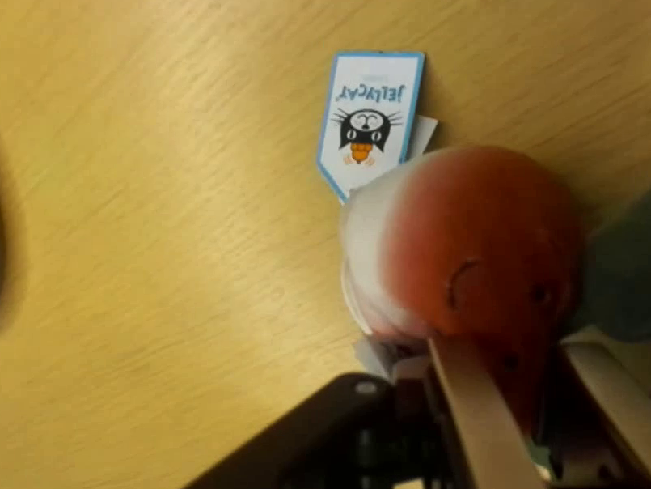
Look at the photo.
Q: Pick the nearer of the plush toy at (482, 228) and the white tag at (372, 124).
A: plush toy
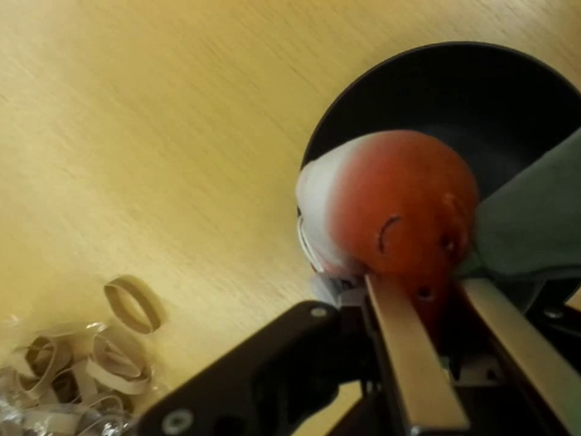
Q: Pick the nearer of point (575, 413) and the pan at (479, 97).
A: point (575, 413)
